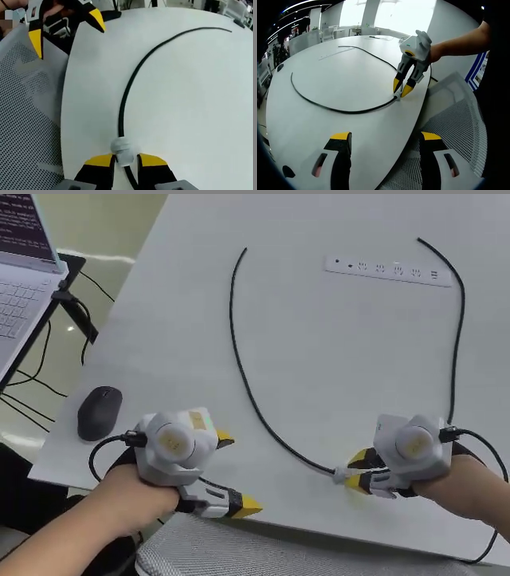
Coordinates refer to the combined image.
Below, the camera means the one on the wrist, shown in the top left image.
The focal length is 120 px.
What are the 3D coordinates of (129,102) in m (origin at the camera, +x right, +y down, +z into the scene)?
(0.004, 0.011, 0.159)

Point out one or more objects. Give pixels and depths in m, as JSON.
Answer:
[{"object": "gland", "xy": [122, 151], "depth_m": 0.108}]

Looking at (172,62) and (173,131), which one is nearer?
(173,131)

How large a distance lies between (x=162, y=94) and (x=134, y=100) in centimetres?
4.2

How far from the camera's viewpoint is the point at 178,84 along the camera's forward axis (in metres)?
0.165

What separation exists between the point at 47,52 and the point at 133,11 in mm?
367

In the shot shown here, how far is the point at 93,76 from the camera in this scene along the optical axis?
7.72 inches

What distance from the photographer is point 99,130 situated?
141mm

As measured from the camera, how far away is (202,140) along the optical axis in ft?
0.377

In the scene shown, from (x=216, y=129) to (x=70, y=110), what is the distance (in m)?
0.219

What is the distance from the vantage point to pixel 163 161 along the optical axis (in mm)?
83

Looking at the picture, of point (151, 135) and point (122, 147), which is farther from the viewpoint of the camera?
point (151, 135)

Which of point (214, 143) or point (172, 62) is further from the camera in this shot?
point (172, 62)

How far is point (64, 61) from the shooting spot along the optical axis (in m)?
0.246

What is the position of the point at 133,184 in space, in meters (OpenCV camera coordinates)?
(0.009, 0.098, 0.099)

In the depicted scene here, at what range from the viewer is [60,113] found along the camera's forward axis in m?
0.187

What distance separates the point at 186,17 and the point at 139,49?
31.4 centimetres

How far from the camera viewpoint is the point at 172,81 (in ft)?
0.556
